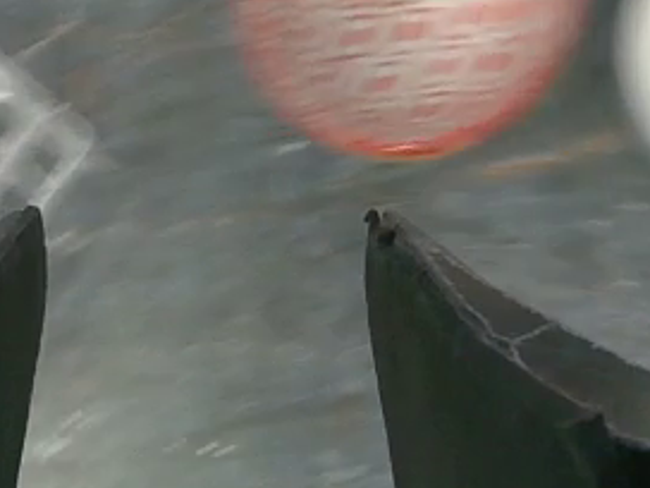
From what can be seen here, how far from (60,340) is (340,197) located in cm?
13.8

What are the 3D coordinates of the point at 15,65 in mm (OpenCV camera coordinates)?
(-147, -84, 424)

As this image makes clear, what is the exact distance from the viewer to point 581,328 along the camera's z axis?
397mm

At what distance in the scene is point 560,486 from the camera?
72mm

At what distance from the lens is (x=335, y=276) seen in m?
0.405

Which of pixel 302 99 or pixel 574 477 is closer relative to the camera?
pixel 574 477

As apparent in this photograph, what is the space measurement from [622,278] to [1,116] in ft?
0.925

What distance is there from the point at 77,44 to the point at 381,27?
15.1 cm

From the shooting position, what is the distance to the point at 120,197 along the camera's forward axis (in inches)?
16.32

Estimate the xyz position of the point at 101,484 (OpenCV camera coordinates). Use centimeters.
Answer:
(-9.5, 10.1, 40.1)

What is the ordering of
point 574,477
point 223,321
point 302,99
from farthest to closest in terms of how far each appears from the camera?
point 223,321 → point 302,99 → point 574,477

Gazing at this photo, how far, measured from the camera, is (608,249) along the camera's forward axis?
1.310 ft

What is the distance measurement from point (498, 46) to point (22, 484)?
0.879ft

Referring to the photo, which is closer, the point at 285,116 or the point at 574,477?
the point at 574,477

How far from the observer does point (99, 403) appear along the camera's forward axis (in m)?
0.405

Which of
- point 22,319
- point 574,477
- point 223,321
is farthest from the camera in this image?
point 223,321

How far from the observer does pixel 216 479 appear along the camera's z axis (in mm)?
399

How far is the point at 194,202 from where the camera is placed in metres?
0.412

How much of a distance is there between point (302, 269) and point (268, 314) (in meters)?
0.024

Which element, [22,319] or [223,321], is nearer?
[22,319]

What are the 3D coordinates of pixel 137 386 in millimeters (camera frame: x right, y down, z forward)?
(-81, 61, 405)

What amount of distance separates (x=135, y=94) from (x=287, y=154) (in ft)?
0.251

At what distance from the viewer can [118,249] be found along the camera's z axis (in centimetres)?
41.2
